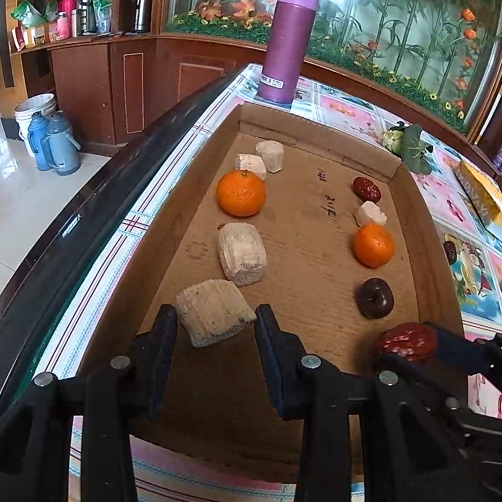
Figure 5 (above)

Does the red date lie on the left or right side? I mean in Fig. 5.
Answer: Right
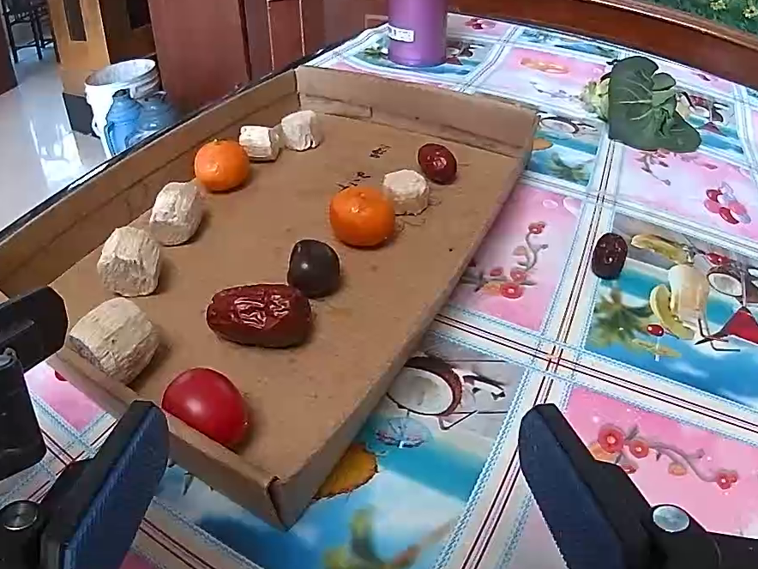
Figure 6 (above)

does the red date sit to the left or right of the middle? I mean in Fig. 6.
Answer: Left
